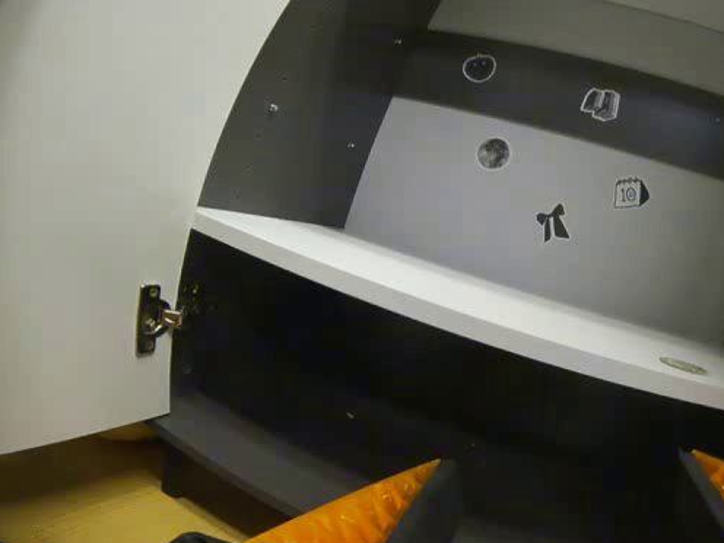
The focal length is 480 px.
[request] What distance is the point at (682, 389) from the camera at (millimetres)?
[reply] 209
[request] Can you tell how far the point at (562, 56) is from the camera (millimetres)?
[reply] 465
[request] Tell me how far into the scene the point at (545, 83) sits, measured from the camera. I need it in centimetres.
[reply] 47.6
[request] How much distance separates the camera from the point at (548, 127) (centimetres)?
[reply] 47.6
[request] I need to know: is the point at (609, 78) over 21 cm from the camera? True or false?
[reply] True.
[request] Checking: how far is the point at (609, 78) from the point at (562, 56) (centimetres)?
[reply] 6.6
